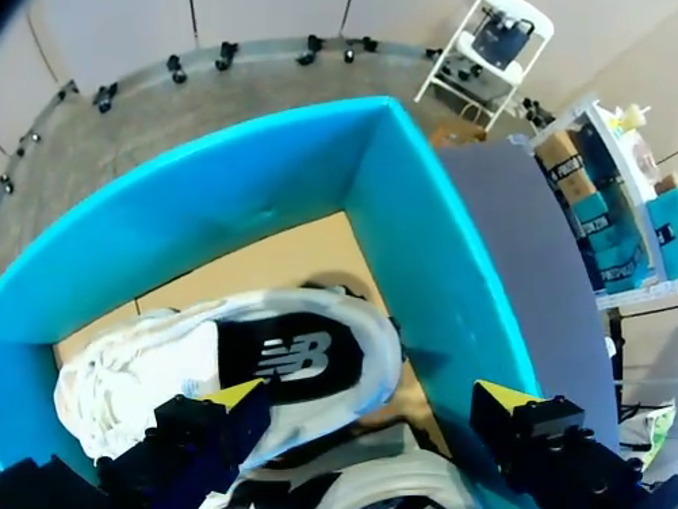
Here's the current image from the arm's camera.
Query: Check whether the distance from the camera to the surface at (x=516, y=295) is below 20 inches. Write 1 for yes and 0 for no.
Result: 1
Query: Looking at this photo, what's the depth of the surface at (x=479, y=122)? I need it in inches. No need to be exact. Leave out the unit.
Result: 56
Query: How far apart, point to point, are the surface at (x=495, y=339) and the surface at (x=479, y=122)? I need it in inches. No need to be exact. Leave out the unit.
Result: 68
